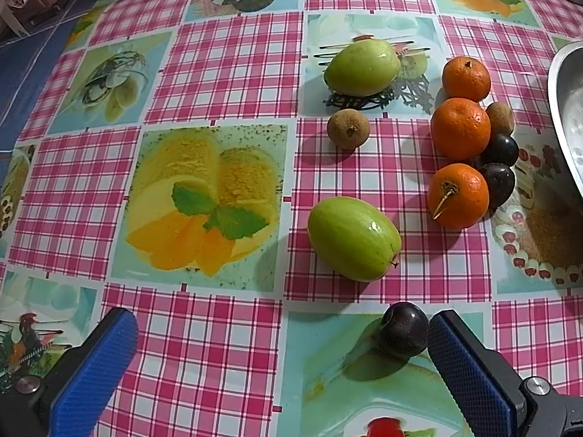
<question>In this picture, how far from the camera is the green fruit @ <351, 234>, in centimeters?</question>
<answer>16.6 cm</answer>
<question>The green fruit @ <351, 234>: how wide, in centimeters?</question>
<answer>4.9 cm</answer>
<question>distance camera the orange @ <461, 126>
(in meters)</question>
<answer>0.184 m</answer>
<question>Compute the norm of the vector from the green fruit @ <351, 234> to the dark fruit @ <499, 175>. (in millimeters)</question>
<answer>102 mm</answer>
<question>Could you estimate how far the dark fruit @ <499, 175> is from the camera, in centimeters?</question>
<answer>17.8 cm</answer>
